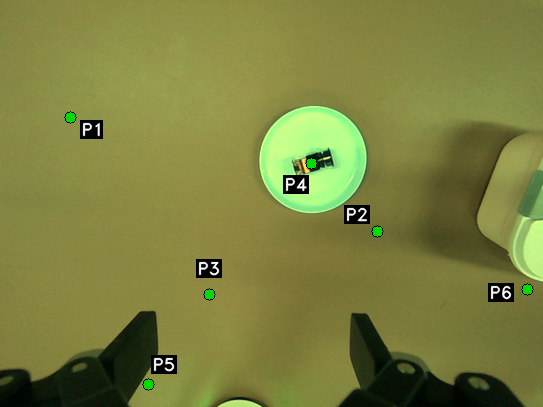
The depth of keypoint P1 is 578 mm.
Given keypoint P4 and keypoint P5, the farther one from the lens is keypoint P5.
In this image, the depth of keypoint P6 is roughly 641 mm.
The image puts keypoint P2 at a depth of 619 mm.
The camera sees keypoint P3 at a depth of 655 mm.
